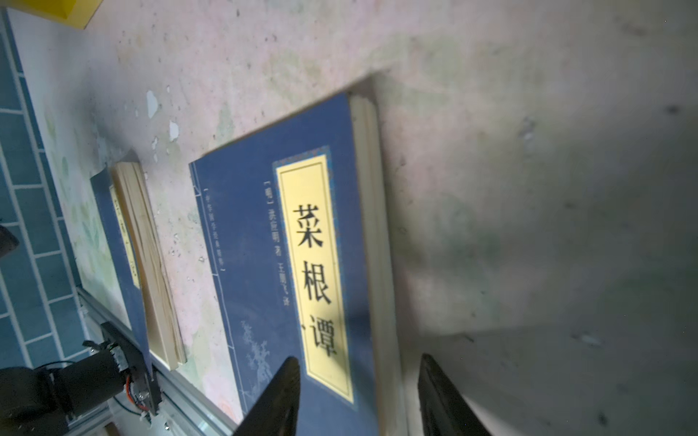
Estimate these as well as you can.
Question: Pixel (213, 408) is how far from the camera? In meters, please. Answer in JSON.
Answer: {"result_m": 0.232}

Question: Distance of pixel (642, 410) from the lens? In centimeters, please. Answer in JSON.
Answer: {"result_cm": 6.4}

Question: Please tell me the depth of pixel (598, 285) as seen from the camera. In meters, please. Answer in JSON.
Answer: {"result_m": 0.065}

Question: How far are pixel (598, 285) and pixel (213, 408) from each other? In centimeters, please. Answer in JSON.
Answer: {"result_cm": 29.7}

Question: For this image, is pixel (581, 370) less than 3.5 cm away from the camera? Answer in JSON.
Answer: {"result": false}

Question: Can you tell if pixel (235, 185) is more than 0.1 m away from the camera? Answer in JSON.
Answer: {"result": true}

